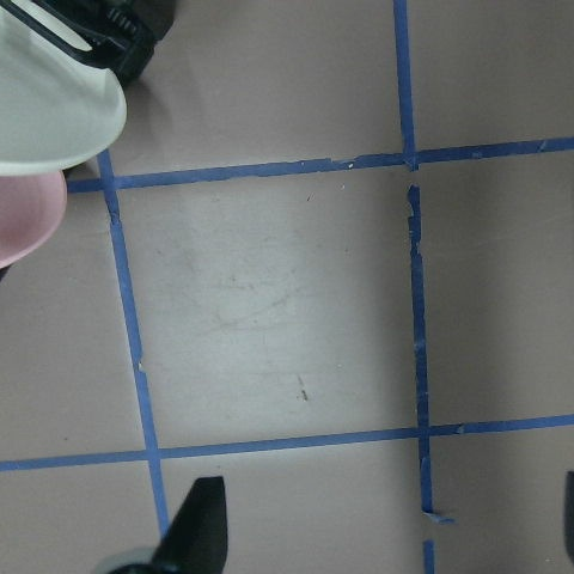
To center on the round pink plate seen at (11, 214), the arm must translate left.
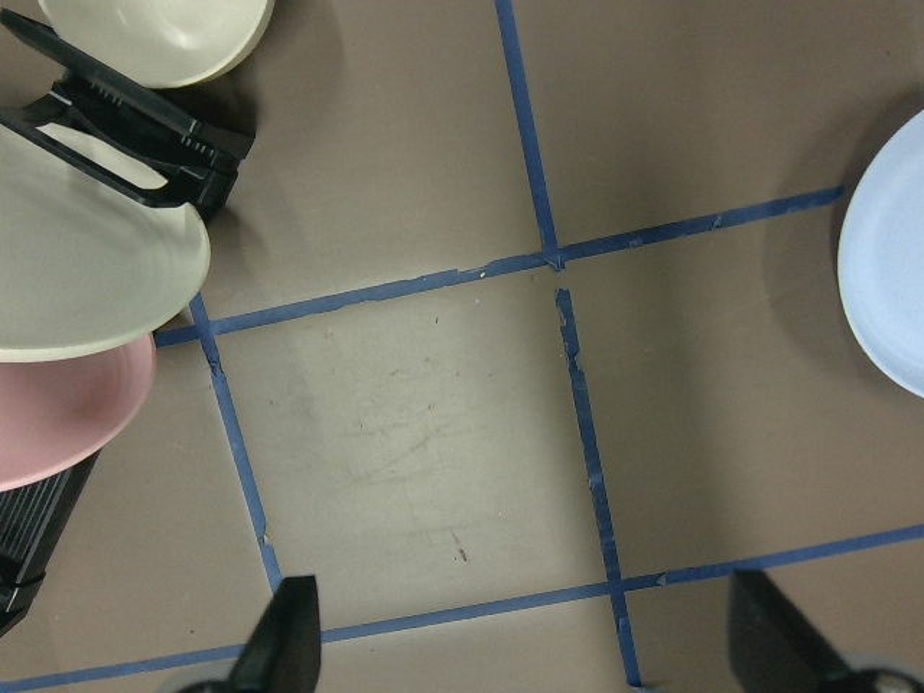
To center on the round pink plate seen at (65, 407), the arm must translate left.
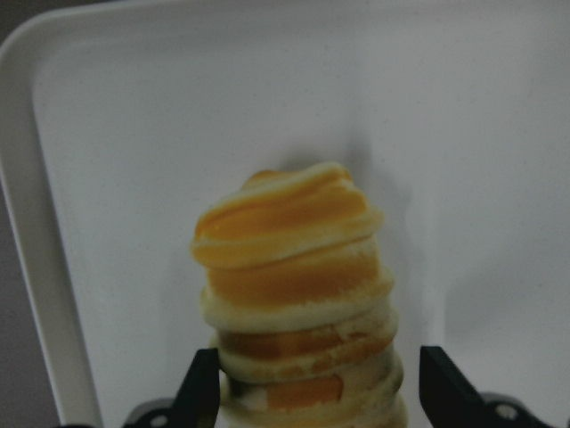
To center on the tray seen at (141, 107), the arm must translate left.
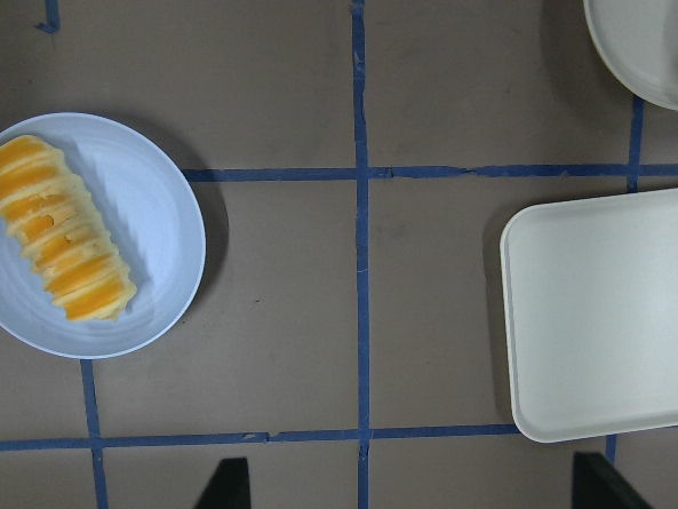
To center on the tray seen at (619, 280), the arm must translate right.
